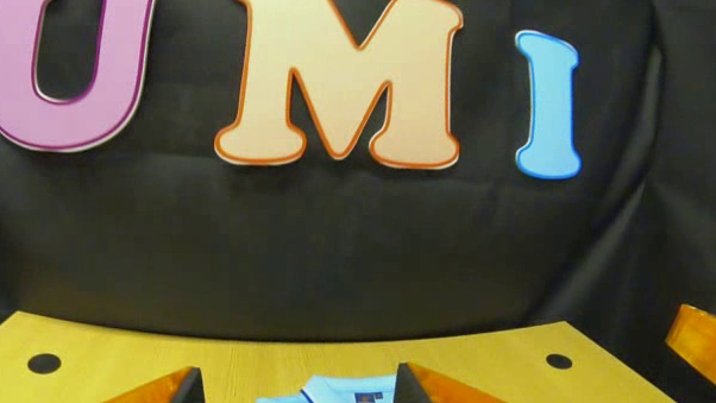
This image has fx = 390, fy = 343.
The spot at (x=413, y=353) and the wooden table at pixel (x=282, y=365): distance in mm? A rough figure will do. Number only.
210
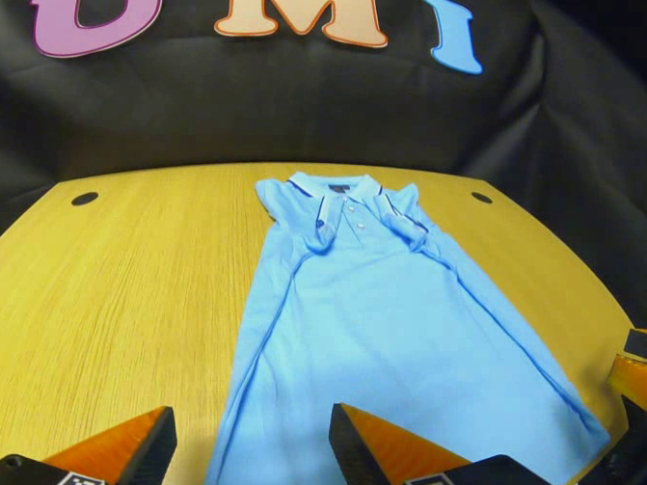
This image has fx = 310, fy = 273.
The light blue polo shirt at pixel (x=383, y=340) and the wooden worktop at pixel (x=73, y=320): distance in mm? A rough figure will do. Number only.
297
